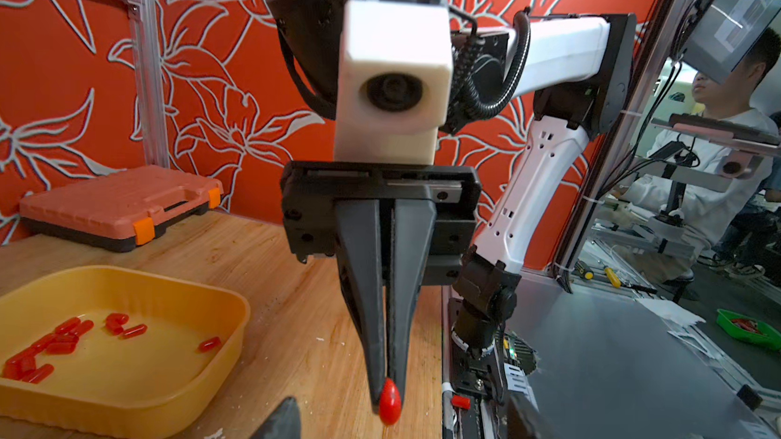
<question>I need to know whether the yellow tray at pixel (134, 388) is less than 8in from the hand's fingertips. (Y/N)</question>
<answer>N</answer>
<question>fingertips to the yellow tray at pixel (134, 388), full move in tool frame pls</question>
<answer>11.4in to the left, 8.2in down, 6.7in forward</answer>
